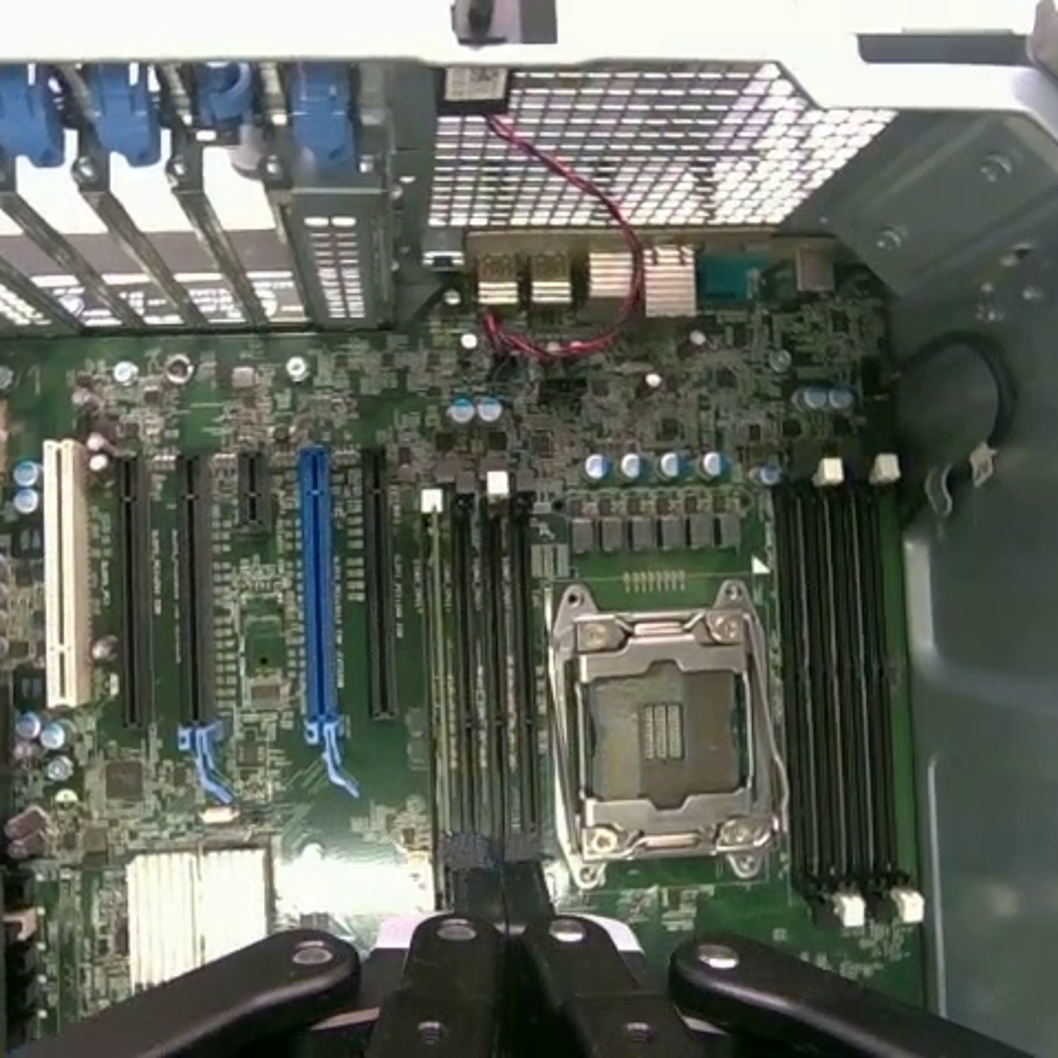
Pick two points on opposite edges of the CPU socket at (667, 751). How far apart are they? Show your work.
Physical size ≈ 8.4 cm
Edges: (660, 611), (673, 855)
Apparent size = √((673 − 660)² + (855 − 611)²) = 244 px
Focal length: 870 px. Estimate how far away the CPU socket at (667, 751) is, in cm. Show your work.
Depth = focal length × physical size ÷ apparent size = 870 × 8.4 ÷ 244 = 30.0 cm
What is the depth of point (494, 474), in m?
0.284
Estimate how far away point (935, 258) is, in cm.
24.1
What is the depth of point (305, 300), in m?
0.270
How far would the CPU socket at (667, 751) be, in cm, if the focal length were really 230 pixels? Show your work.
Depth = focal length × physical size ÷ apparent size = 230 × 8.4 ÷ 244 = 7.9 cm
